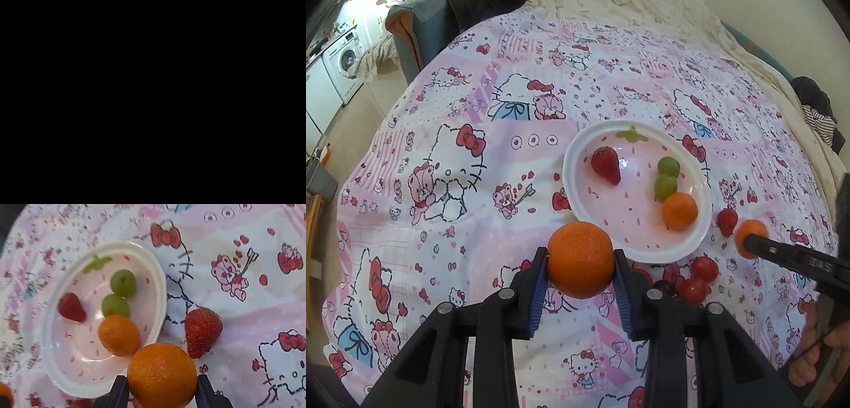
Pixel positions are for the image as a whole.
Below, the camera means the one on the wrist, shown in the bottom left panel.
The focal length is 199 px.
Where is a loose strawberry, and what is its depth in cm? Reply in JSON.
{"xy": [202, 329], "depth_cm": 15.2}
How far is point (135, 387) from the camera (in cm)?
11.1
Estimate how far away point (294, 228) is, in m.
0.14
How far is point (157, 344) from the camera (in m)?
0.12
